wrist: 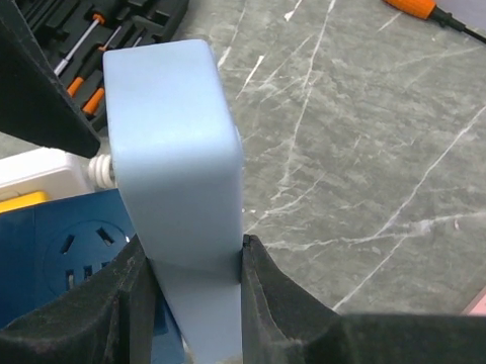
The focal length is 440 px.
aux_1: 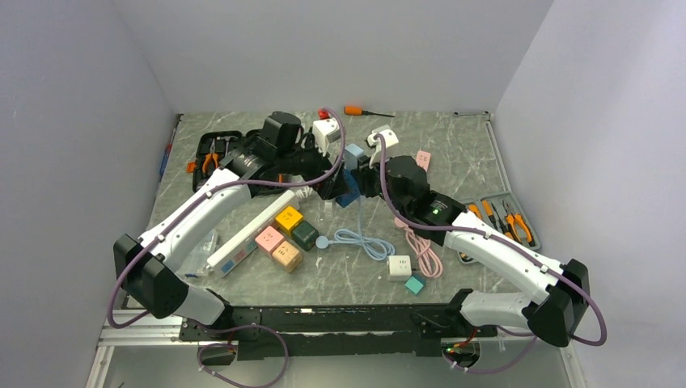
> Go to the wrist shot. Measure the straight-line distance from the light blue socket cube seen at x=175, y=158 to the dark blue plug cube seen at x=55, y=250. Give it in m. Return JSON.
{"value_m": 0.09}
